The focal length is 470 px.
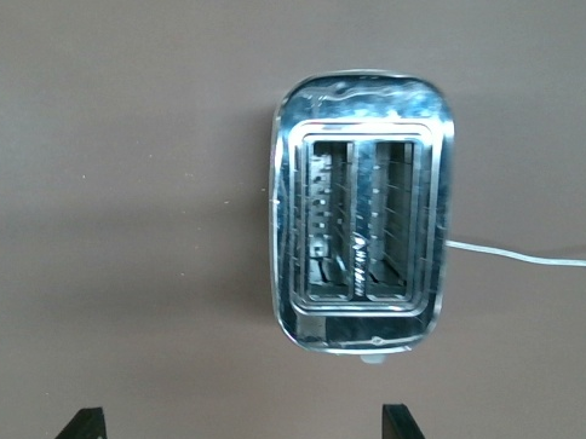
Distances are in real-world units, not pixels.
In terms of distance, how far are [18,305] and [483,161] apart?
623 millimetres

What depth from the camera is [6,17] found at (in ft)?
1.806

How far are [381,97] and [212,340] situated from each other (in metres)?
0.383

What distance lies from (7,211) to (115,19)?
10.74 inches

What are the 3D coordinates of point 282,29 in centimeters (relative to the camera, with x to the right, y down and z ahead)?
(-1.3, -22.1, 55.8)

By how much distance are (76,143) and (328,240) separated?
0.351 metres

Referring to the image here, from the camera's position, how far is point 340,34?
1.837ft

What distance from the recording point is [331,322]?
421 millimetres

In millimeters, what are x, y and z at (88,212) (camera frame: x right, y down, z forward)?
(-258, -9, 582)

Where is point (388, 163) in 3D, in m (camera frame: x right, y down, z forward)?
(0.084, -0.049, 0.425)

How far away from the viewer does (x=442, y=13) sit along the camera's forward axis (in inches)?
22.02

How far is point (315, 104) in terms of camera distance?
0.392 metres

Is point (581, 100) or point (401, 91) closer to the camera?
point (401, 91)

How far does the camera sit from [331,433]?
63.1cm

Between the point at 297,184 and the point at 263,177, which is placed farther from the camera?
the point at 263,177

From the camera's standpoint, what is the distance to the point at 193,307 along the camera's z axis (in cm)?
60.2

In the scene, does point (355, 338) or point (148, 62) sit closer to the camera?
point (355, 338)

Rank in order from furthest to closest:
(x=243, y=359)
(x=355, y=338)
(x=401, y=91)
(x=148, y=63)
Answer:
(x=243, y=359), (x=148, y=63), (x=355, y=338), (x=401, y=91)

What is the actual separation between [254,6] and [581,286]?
535 millimetres

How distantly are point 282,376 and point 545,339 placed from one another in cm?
35.0

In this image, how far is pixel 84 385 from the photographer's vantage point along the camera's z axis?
614 mm

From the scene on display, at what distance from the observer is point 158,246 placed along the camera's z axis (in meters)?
0.590

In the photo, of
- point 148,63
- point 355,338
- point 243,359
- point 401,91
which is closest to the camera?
point 401,91
